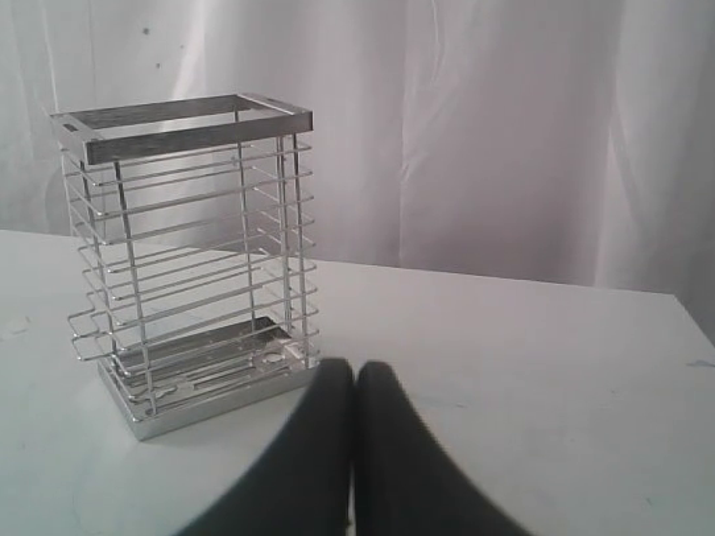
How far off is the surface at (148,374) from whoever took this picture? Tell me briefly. The distance between the lens and the surface at (148,374) is 0.451m.
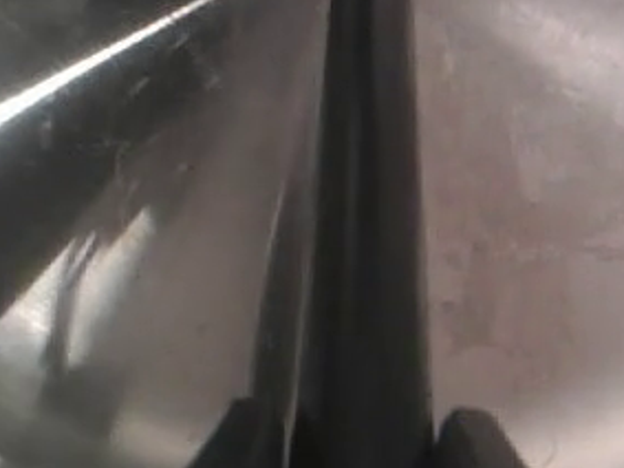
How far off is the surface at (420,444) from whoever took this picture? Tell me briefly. The distance between the lens and the surface at (420,444) is 0.105m.
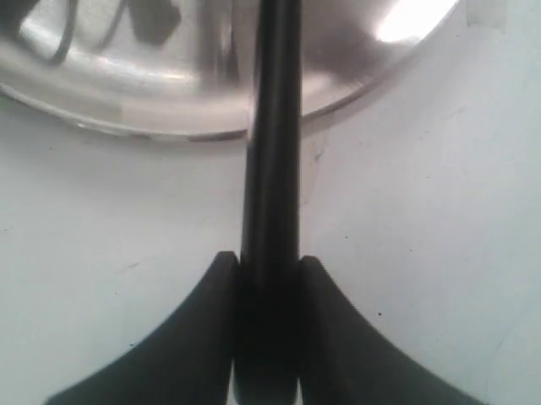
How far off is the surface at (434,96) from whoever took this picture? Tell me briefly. The distance between the lens and the surface at (434,96) is 0.183m.
